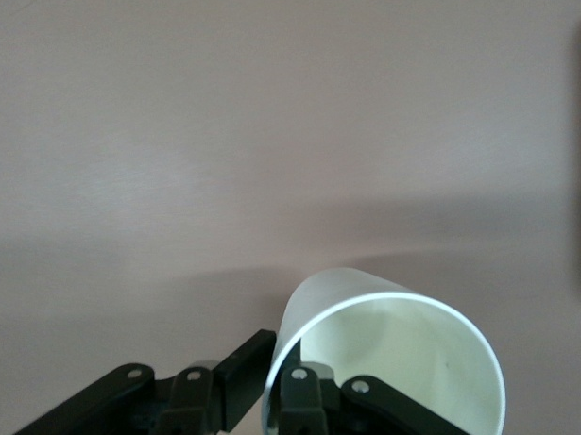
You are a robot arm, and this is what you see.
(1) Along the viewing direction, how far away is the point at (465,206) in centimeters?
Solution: 25.8
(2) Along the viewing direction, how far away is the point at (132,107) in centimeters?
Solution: 25.0
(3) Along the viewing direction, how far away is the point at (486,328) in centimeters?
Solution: 26.1
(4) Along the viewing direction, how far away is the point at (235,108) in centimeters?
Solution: 25.2
